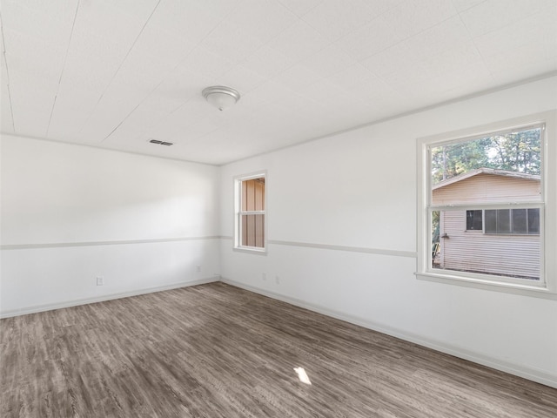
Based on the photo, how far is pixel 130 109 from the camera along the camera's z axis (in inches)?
120

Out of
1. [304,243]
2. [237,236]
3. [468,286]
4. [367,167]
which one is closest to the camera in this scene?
[468,286]

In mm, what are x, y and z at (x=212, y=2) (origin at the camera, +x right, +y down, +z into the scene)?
(-370, -1163, 1540)

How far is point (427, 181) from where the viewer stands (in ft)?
10.0

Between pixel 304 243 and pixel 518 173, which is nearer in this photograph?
pixel 518 173

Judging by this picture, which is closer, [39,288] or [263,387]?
[263,387]

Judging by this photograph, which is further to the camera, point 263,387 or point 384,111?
point 384,111

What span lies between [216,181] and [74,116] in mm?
3125

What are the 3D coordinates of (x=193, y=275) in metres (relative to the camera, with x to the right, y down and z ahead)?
(-1.77, 1.39, 5.70)

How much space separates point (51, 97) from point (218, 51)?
198 centimetres

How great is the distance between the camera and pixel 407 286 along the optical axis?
123 inches

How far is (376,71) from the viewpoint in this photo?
229 cm

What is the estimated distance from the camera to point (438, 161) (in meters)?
3.02

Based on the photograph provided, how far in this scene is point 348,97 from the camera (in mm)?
2791

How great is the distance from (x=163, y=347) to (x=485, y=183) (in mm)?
3736

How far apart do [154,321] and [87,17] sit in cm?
340

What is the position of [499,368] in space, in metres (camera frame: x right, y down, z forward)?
(2.02, 1.46, 2.50)

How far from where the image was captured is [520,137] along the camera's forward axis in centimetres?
252

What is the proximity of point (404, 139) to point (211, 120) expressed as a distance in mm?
2326

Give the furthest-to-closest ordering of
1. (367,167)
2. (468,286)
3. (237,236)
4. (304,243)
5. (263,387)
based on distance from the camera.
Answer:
(237,236), (304,243), (367,167), (468,286), (263,387)

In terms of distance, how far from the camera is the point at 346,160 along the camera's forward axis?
3.76 meters

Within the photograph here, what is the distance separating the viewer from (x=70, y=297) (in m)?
4.32

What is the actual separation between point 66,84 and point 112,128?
47.9 inches
